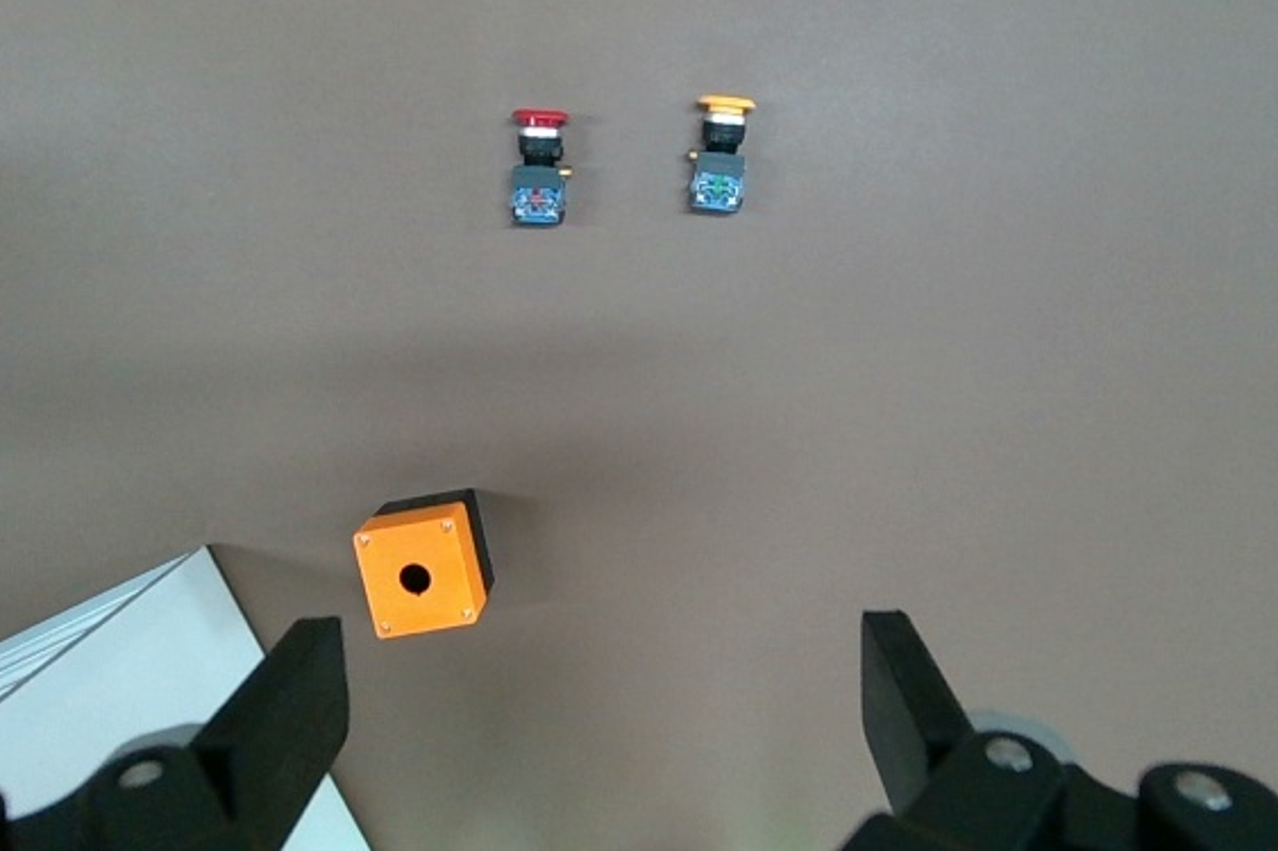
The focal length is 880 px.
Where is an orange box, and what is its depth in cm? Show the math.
Pixel: (421, 550)
Edge pixels: (363, 578), (487, 551)
Size in pixels = sqrt((487 - 363)**2 + (578 - 551)**2) = 127 px
Physical size ~ 8.6 cm
Distance = focal length * physical size / size in pixels = 880 * 8.6 / 127 = 59.6 cm
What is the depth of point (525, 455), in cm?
65.1
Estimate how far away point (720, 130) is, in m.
0.596
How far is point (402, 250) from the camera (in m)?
0.634
